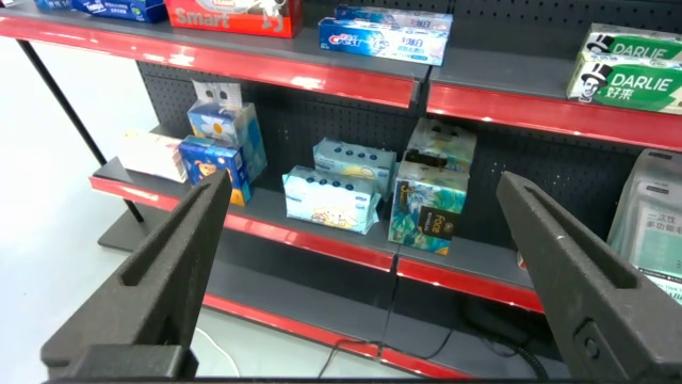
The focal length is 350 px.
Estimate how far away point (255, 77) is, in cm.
56.0
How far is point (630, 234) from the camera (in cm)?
71.2
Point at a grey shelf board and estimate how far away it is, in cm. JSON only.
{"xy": [474, 257], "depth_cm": 76.0}
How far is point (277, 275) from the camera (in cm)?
114.2
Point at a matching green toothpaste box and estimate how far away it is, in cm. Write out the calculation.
Pixel: (616, 80)
Opposite edges: (623, 107), (629, 57)
Size in the image = sqrt((629 - 623)**2 + (107 - 57)**2) = 50 px
Actual size ~ 5.8 cm
Depth = focal length * actual size / size in the image = 350 * 5.8 / 50 = 40.6 cm
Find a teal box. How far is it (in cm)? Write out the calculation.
Pixel: (333, 201)
Opposite edges: (285, 189), (375, 209)
Size in the image = sqrt((375 - 285)**2 + (209 - 189)**2) = 92 px
Actual size ~ 20.6 cm
Depth = focal length * actual size / size in the image = 350 * 20.6 / 92 = 78.4 cm
